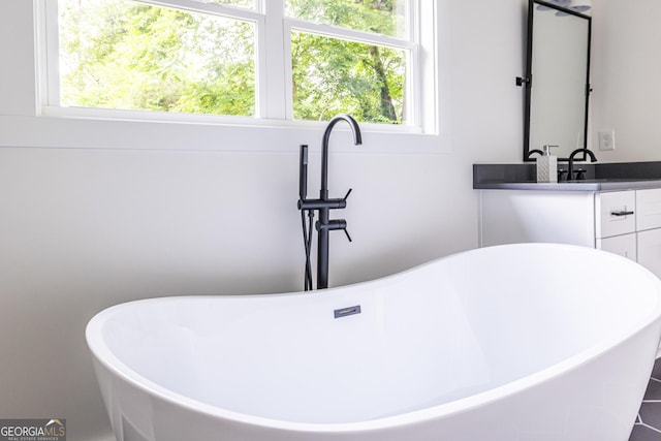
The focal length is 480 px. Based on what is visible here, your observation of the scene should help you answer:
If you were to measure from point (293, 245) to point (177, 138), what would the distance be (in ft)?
1.89

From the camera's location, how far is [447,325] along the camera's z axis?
1.77 m

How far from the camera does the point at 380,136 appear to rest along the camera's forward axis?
6.74ft

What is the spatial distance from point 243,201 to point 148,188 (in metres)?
0.33

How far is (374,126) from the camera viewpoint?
6.98 feet

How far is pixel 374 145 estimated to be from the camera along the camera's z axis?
2033 mm

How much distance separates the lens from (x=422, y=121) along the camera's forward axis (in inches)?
90.1

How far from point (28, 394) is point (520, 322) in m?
1.60

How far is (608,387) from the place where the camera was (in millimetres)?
945

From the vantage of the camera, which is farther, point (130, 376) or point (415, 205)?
point (415, 205)

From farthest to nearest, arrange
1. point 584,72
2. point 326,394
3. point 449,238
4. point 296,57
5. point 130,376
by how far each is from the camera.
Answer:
1. point 584,72
2. point 449,238
3. point 296,57
4. point 326,394
5. point 130,376

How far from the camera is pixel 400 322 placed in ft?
5.51

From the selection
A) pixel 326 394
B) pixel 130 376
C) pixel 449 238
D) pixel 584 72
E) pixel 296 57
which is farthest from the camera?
pixel 584 72

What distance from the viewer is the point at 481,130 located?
243cm

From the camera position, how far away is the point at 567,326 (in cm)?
166

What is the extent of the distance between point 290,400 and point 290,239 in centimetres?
61

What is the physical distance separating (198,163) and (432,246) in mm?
1163

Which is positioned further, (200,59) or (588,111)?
(588,111)

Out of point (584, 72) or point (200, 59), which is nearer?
point (200, 59)

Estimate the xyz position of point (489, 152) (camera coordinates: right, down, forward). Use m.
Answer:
(0.81, -0.35, 2.47)

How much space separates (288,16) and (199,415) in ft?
5.29

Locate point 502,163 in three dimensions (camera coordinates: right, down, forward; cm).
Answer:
(89, -30, 252)

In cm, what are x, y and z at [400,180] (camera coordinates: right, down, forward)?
(31, -18, 213)
